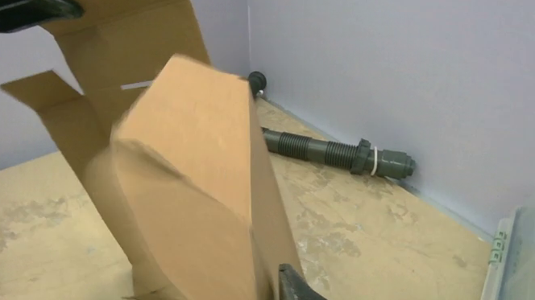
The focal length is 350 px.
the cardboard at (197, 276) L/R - Left
